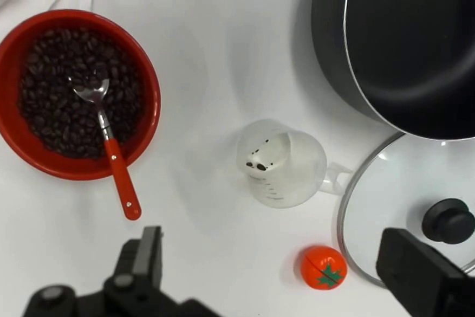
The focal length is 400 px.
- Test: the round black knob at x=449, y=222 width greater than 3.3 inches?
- No
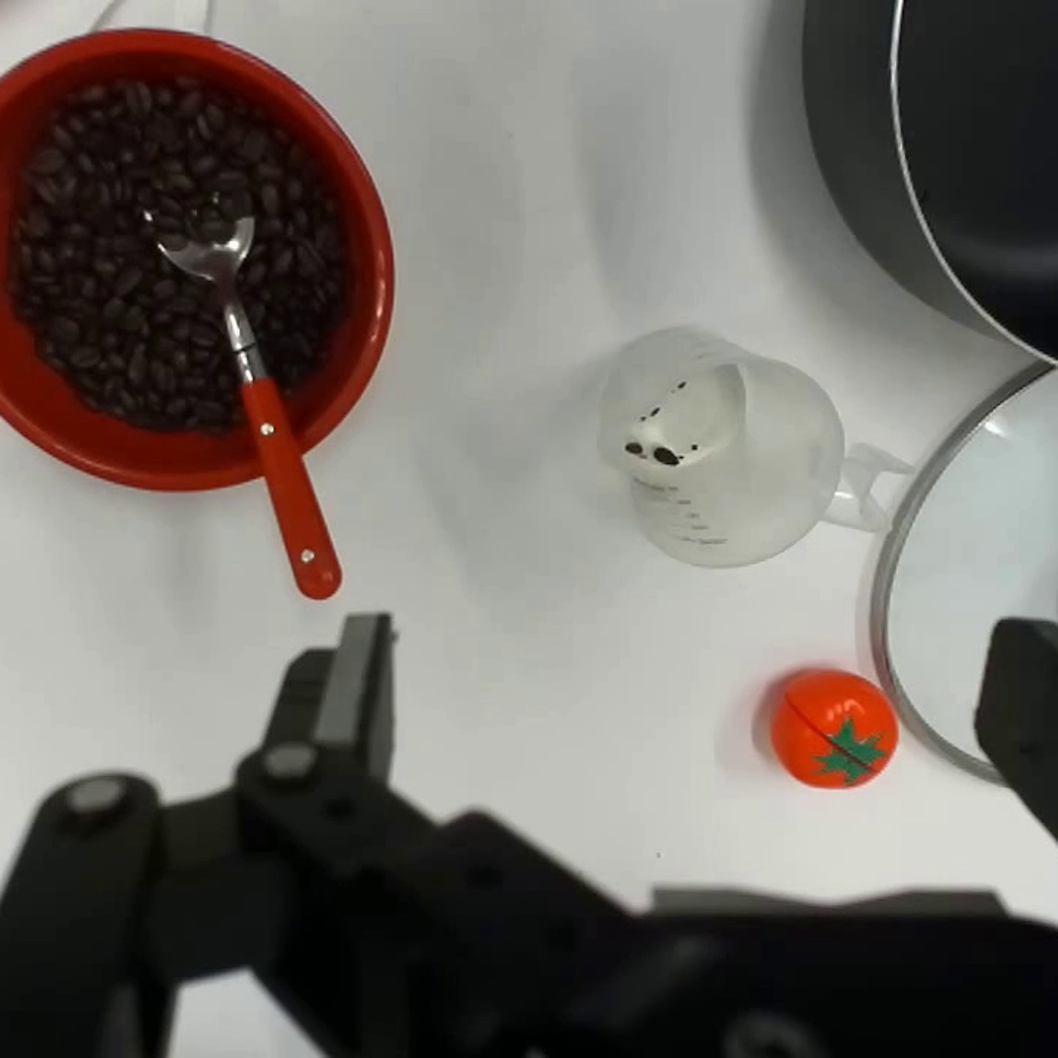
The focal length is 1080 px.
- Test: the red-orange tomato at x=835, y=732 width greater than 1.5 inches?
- Yes
